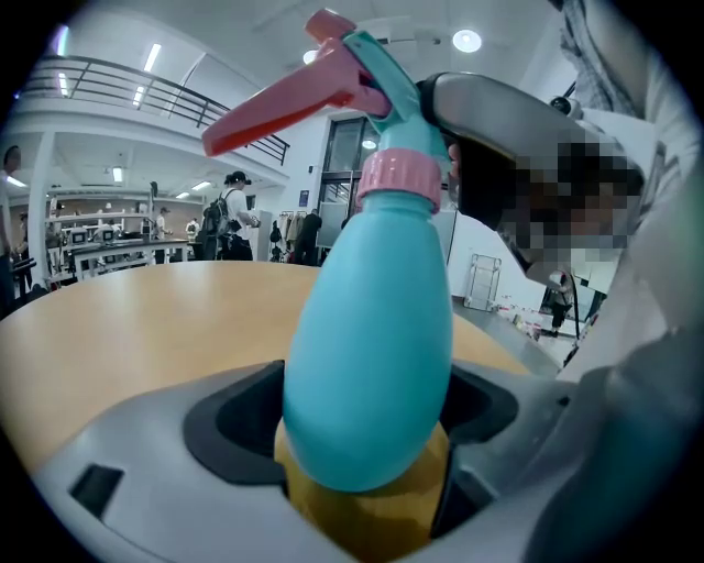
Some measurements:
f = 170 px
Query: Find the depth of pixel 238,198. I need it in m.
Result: Around 1.197 m.
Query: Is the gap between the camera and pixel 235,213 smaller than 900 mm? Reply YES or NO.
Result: NO
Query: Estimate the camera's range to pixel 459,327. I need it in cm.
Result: I'd estimate 30.2 cm.
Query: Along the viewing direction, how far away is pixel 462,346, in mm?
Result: Somewhere near 229 mm.
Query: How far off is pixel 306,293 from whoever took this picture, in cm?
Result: Pixel 306,293 sits about 39.1 cm away.
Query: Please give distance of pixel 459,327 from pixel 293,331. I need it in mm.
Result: About 312 mm.
